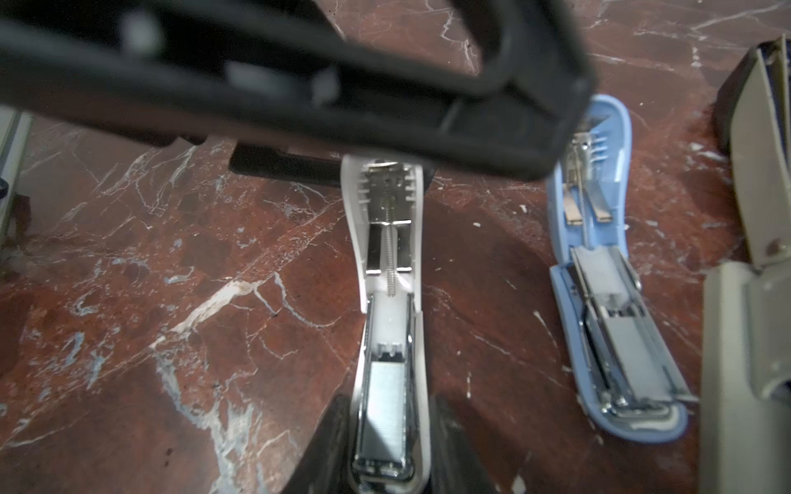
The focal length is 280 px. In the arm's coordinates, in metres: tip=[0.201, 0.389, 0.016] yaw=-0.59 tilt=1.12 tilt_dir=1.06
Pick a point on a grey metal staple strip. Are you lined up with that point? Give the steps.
Grey metal staple strip: at (383, 393)
Going straight down, the gripper lands at: (382, 408)
Gap right in the picture ≈ 0.001 m
Gap up in the picture ≈ 0.003 m
Picture right, in the arm's axes = (cos(yaw), sin(yaw)) = (cos(-0.59), sin(-0.59)) = (0.831, -0.556)
Picture up, in the arm's axes = (-sin(yaw), cos(yaw)) = (0.556, 0.831)
Move = gap right × picture right + gap up × picture up = 0.001 × (0.831, -0.556) + 0.003 × (0.556, 0.831) = (0.002, 0.002) m
Goal = tip + move = (0.201, 0.389) + (0.002, 0.002) = (0.203, 0.391) m
Distance to move = √(0.002² + 0.002²) = 0.003 m
Lined up (within 0.02 m)? 0.003 < 0.02, so yes
